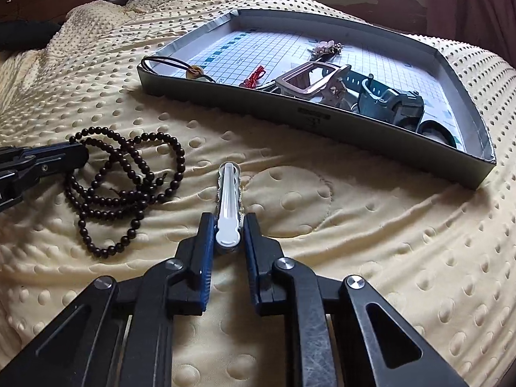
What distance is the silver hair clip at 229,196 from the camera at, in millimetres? 124 millimetres
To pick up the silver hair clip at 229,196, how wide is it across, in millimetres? 14 millimetres
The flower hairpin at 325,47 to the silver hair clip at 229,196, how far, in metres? 0.231 metres
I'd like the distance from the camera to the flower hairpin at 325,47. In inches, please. 9.5 inches
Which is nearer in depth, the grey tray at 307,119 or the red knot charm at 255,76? the grey tray
